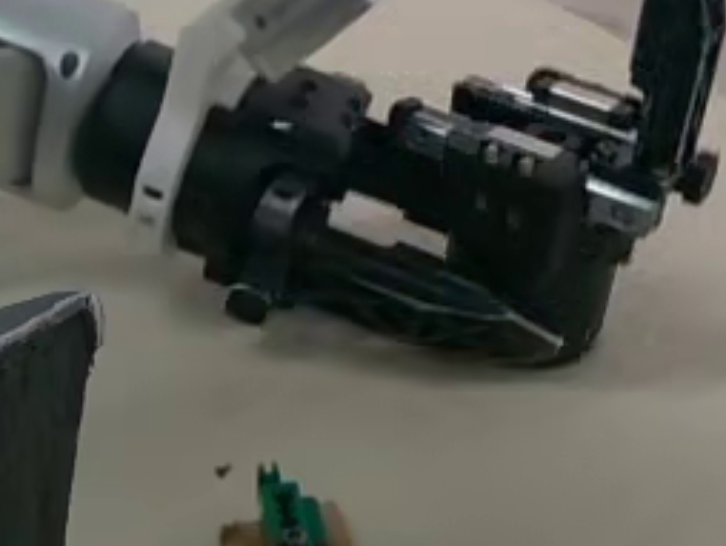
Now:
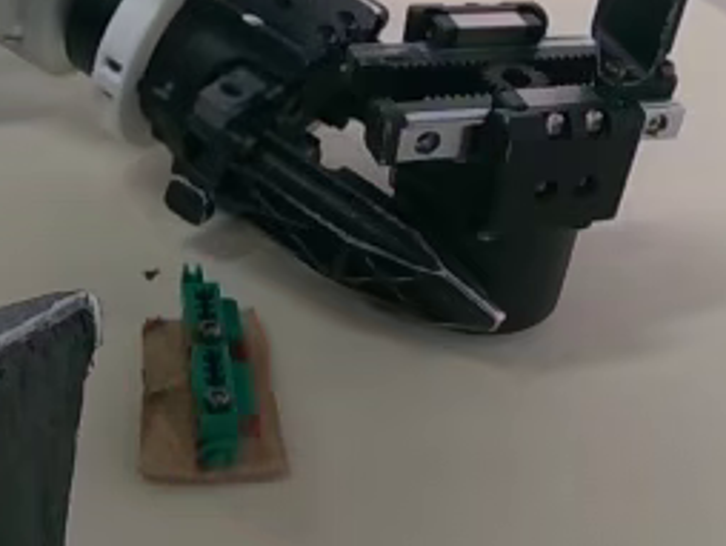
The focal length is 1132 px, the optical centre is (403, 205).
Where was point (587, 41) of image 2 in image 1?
moved
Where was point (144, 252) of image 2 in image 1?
[213, 447]
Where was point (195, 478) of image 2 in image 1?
out of view
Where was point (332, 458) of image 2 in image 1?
out of view
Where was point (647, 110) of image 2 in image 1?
moved
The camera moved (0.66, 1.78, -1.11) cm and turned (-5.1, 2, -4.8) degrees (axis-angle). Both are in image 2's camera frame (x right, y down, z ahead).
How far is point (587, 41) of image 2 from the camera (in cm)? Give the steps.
Same point in image 1: it moved, so can't triangulate
Depth by eye ~ 27.6 cm
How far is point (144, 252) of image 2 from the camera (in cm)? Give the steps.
Same point in image 1: (213, 447)
Lens distortion: small
With the camera's turn undone = (213, 447) rotated by (5.1, -2, 4.8) degrees = (160, 327)
Shift in y = 327 - 252 = 75 px
Pixels from centre = 327 - 205 = 122 px
Depth = (focal length * move down - pixels from centre * move ahead) / shift = (1132 * 1.78 - 122 * (-1.11)) / 75 = (2014.96 - (-135.42)) / 75 = 2150.38 / 75 = 28.7 cm
